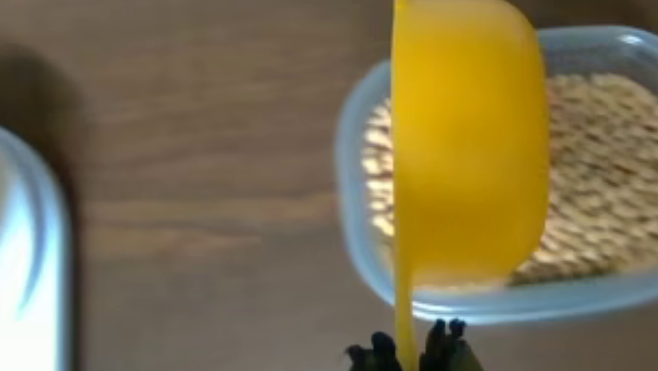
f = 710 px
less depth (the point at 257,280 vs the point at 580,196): The point at 580,196
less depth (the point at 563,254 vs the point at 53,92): The point at 563,254
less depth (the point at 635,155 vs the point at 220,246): The point at 635,155
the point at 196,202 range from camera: 38.4 cm
